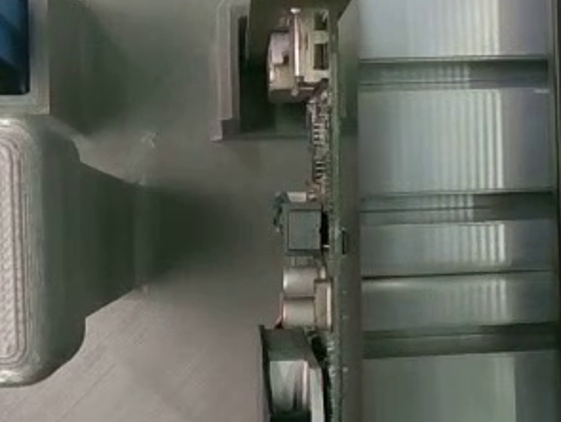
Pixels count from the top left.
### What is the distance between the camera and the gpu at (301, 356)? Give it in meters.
0.143 meters

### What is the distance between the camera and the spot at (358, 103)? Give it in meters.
0.226 meters

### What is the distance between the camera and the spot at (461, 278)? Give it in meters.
0.226 meters

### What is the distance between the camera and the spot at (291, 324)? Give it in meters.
0.150 meters

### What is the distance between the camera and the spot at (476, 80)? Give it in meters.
0.227 meters

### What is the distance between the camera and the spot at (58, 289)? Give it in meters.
0.079 meters

